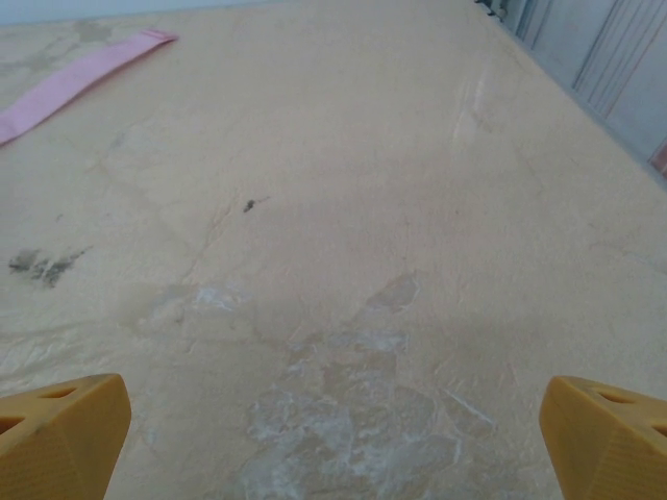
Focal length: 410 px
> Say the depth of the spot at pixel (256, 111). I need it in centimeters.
It's about 26.5 centimeters away.
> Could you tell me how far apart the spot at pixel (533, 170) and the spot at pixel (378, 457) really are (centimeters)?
I get 17.6 centimeters.
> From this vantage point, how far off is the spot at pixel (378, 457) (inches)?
Roughly 5.5 inches.
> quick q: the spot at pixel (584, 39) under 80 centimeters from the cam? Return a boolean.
true
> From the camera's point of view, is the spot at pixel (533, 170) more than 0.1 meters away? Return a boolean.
true
